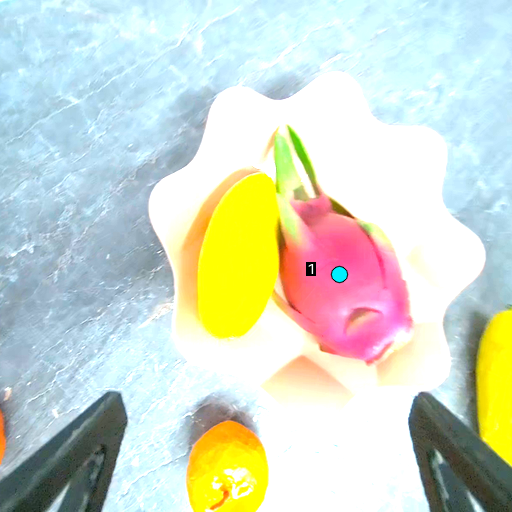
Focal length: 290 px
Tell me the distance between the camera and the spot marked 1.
Around 18.3 centimetres.
